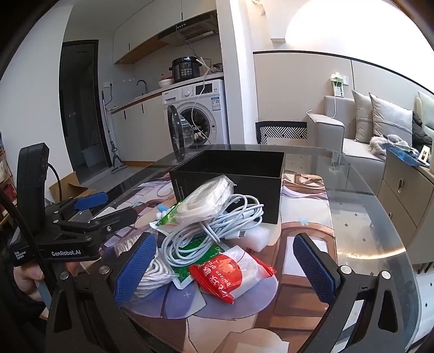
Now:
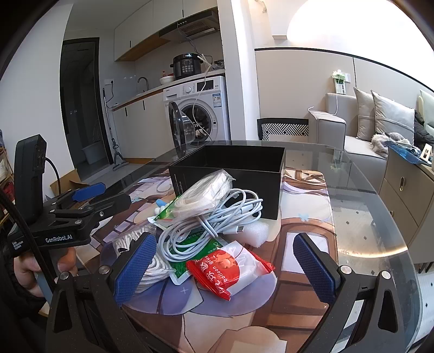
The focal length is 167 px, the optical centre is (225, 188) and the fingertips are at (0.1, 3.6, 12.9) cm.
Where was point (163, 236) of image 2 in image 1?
[166, 242]
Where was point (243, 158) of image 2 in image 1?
[244, 163]
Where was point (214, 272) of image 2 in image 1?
[217, 276]
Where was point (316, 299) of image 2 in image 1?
[317, 301]
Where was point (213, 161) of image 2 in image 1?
[213, 166]
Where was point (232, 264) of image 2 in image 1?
[235, 268]
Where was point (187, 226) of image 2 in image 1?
[189, 232]
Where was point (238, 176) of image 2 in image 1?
[239, 181]
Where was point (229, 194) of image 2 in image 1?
[230, 199]
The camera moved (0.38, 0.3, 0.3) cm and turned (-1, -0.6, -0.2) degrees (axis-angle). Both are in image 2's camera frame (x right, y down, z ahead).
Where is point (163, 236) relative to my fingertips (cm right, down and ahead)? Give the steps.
In image 1: (166, 242)
Lens distortion: small
Corrected for the turn = (166, 242) rotated by (1, 0.6, 0.2) degrees = (168, 238)
Shift in x = 168 - 163 = 5 px, too small to triangulate
Depth ~ 15.9 cm
Right of the camera ~ -6.3 cm
Down from the camera ~ 5.0 cm
Offset = (right, down, depth) - fingertips = (-6.3, 5.0, 15.9) - (0.1, 3.6, 12.9) = (-6.4, 1.4, 3.0) cm
Would closing now pinch that exact spot? no
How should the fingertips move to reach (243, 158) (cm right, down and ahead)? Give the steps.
In image 1: (244, 163)
Lens distortion: small
Corrected for the turn = (244, 163) rotated by (1, 0.6, 0.2) degrees = (246, 160)
Shift in x = 246 - 243 = 3 px, too small to triangulate
Depth ~ 32.5 cm
Right of the camera ~ 3.8 cm
Down from the camera ~ -5.9 cm
Offset = (right, down, depth) - fingertips = (3.8, -5.9, 32.5) - (0.1, 3.6, 12.9) = (3.7, -9.5, 19.6) cm
Would closing now pinch that exact spot? no
